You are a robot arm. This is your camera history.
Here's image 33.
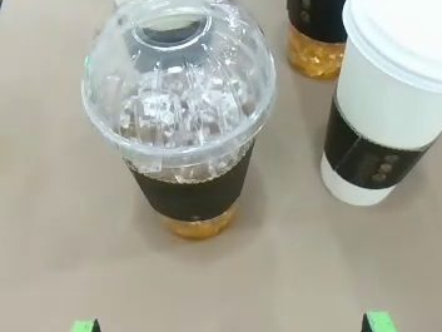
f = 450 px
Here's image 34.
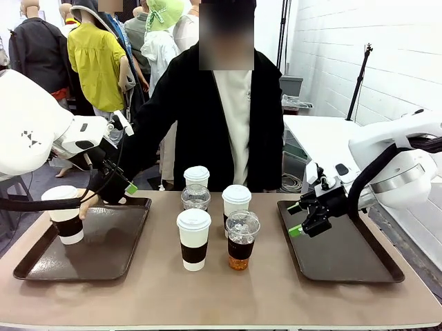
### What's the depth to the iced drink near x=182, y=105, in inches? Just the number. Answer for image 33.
7.0

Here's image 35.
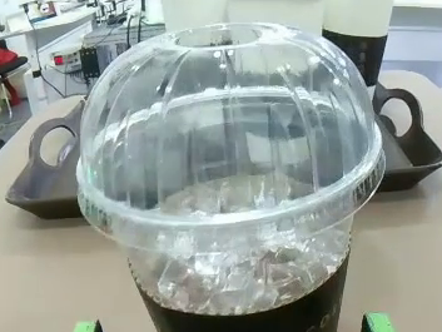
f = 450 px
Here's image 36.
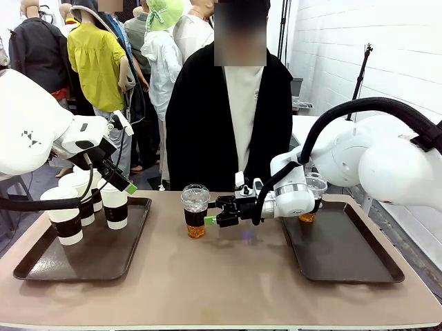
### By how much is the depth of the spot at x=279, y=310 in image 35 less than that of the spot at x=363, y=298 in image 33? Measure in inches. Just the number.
6.9

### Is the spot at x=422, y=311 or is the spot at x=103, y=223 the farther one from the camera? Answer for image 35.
spot at x=422, y=311

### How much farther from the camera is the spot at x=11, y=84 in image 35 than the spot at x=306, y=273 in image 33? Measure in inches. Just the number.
138.5

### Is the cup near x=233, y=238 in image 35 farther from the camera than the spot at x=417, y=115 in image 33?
No

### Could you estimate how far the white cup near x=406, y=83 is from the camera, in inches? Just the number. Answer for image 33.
8.0

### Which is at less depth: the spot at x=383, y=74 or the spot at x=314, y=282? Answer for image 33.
spot at x=383, y=74

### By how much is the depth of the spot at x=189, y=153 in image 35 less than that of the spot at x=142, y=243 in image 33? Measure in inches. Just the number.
8.4

